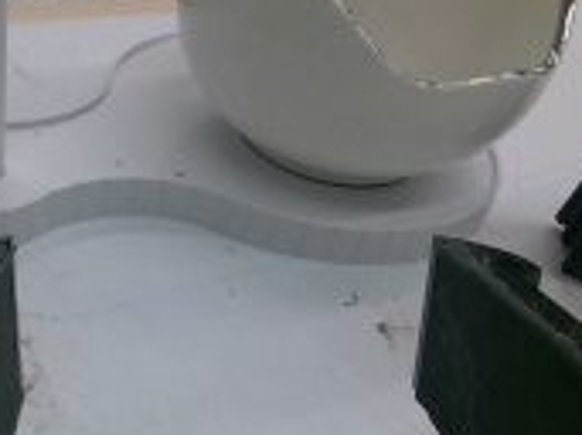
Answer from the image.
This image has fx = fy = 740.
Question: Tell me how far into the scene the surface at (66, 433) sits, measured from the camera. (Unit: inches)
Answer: ~7.0 inches

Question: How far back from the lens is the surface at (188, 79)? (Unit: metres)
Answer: ~0.330 metres

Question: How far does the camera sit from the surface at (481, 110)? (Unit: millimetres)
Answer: ~249 millimetres

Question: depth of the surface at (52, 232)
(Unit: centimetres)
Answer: ~24.1 centimetres

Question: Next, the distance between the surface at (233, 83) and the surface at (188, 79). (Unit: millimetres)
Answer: ~84 millimetres

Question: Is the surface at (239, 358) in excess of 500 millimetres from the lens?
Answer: No

